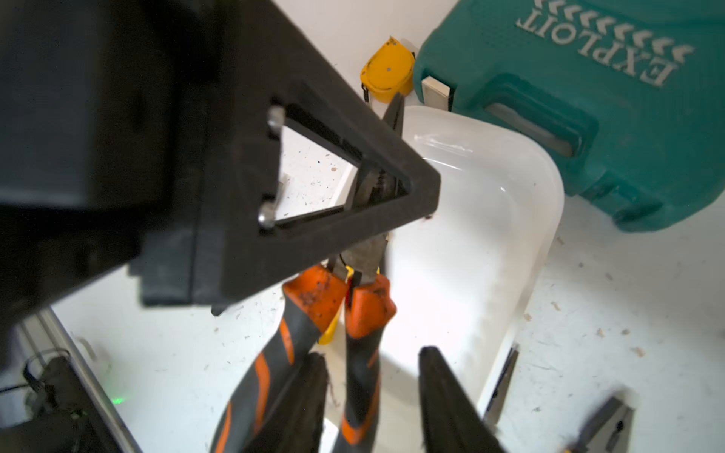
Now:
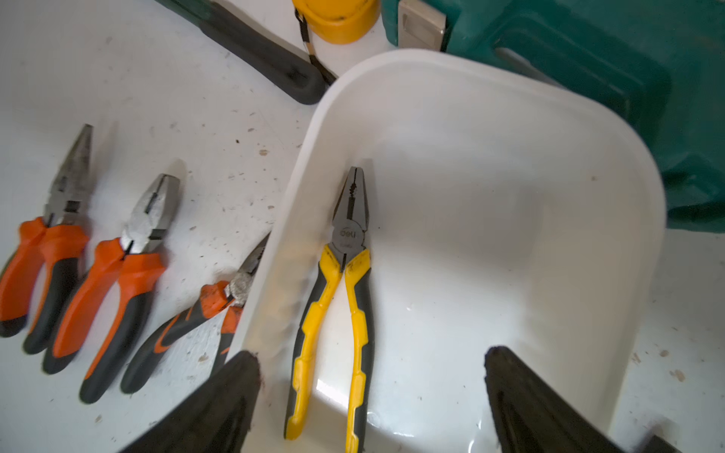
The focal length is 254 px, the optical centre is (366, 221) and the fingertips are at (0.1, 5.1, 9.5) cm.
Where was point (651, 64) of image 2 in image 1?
[586, 115]
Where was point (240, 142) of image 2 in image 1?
[320, 162]
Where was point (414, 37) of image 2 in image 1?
[433, 99]
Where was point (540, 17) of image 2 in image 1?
[514, 86]
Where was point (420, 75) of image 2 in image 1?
[430, 123]
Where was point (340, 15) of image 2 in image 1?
[389, 86]
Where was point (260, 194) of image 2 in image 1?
[329, 195]
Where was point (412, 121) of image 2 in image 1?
[432, 151]
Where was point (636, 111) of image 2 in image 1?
[583, 144]
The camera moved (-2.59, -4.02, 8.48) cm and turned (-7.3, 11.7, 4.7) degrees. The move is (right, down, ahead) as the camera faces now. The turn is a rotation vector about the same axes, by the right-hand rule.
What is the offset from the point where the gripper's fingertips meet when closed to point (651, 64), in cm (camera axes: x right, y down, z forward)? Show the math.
Same point in image 1: (586, 115)
Lens distortion: small
Without the rotation = (586, 115) rotated by (7.3, -11.7, -4.7) degrees = (509, 78)
Parallax in x = 509 − 651 = -142 px
Pixels from centre = 509 − 366 = 143 px
Depth = (focal length × move right − pixels from centre × move ahead) / parallax = (254 × (-2.59) − 143 × 8.48) / (-142) = (-657.86 − 1212.64) / (-142) = -1870.5 / (-142) = 13.2 cm
Right of the camera ≈ 14.9 cm
Down from the camera ≈ -7.6 cm
Offset = (right, down, depth) − fingertips = (14.9, -7.6, 13.2) − (0.1, 5.1, 9.5) = (14.8, -12.7, 3.7) cm
Between the fingers? no
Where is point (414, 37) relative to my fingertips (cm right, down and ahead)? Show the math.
Same point in image 1: (433, 99)
Lens distortion: small
Without the rotation = (433, 99) rotated by (7.3, -11.7, -4.7) degrees = (371, 57)
Parallax in x = 371 − 414 = -43 px
Pixels from centre = 371 − 366 = 5 px
Depth = (focal length × move right − pixels from centre × move ahead) / parallax = (254 × (-2.59) − 5 × 8.48) / (-43) = (-657.86 − 42.4) / (-43) = -700.26 / (-43) = 16.3 cm
Right of the camera ≈ 3.0 cm
Down from the camera ≈ -11.0 cm
Offset = (right, down, depth) − fingertips = (3.0, -11.0, 16.3) − (0.1, 5.1, 9.5) = (2.9, -16.1, 6.8) cm
Between the fingers? no
